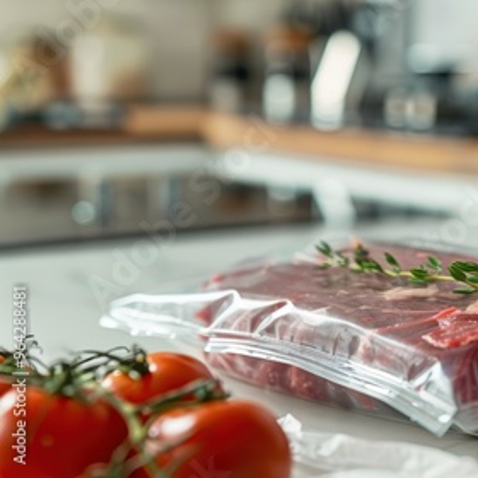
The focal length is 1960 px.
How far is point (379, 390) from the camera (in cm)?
71.3
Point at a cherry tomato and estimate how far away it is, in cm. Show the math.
Position in the image: (157, 378)
Opposite edges: (108, 390), (205, 366)
Size in pixels = √((205 − 108)² + (390 − 366)²) = 100 px
Physical size ≈ 3.5 cm
Depth = focal length × physical size / size in pixels = 1960 × 3.5 / 100 = 68.6 cm
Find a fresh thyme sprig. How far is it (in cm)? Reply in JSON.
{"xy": [434, 273], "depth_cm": 78.2}
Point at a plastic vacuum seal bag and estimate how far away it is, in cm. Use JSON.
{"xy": [461, 335], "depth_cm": 70.5}
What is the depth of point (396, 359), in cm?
71.0
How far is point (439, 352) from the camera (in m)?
0.70
